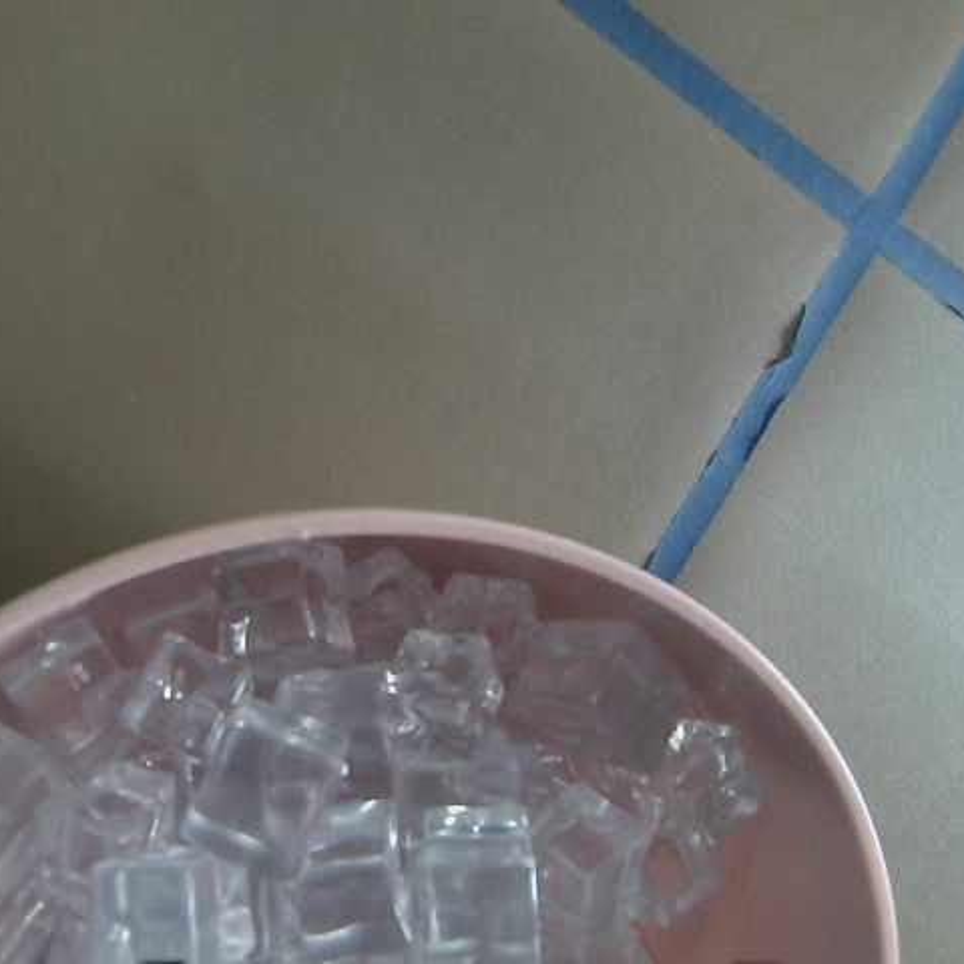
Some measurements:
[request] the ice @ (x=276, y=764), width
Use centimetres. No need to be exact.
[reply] 2
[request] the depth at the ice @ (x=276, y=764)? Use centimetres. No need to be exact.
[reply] 17
